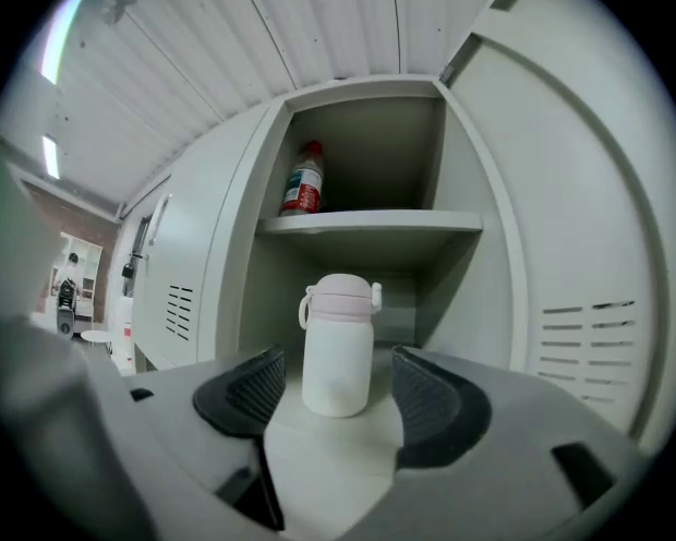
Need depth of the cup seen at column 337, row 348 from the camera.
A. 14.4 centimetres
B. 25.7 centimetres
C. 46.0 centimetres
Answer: A
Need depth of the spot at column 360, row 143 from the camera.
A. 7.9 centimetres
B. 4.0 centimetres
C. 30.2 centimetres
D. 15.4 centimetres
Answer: C
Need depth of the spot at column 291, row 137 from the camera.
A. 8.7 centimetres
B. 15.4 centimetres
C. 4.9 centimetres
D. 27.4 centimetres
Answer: D
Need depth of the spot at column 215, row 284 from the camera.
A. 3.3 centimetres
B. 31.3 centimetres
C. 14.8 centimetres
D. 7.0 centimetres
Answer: C
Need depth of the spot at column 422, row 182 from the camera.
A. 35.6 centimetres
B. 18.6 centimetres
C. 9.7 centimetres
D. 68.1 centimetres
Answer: A
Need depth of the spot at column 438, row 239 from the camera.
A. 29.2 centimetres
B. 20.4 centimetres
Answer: B
